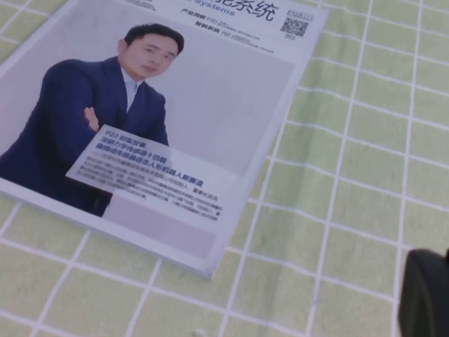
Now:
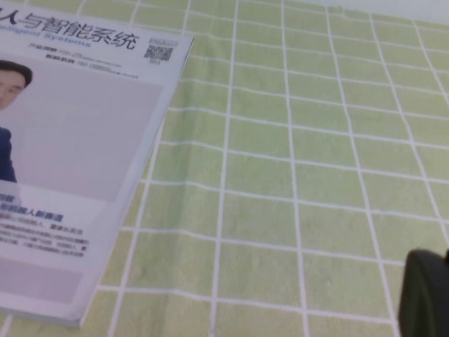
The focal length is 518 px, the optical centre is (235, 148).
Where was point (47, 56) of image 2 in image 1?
[197, 23]
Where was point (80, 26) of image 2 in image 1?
out of view
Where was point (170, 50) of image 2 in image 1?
[305, 24]
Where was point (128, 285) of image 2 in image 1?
[249, 251]
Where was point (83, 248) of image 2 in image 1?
[217, 213]
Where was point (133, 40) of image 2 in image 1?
[272, 11]
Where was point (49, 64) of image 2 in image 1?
[198, 32]
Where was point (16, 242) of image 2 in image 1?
[167, 199]
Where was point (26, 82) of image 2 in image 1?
[179, 49]
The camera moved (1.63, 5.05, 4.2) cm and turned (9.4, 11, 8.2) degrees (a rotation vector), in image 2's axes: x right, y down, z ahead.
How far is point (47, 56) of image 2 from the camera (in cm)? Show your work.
Same point in image 1: (197, 23)
Lens distortion: small
Without the rotation = (197, 23) rotated by (-9.4, -11, -8.2) degrees = (85, 121)
Shift in y = 121 - 56 = 65 px
Pixels from centre = 121 - 148 = -27 px
Depth = (focal length * move down - pixels from centre * move ahead) / shift = (518 * 5.05 - (-27) * 4.2) / 65 = (2615.9 - (-113.4)) / 65 = 2729.3 / 65 = 42.0 cm
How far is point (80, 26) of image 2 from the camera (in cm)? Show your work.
Same point in image 1: out of view, so can't triangulate
Depth by eye: about 46.3 cm
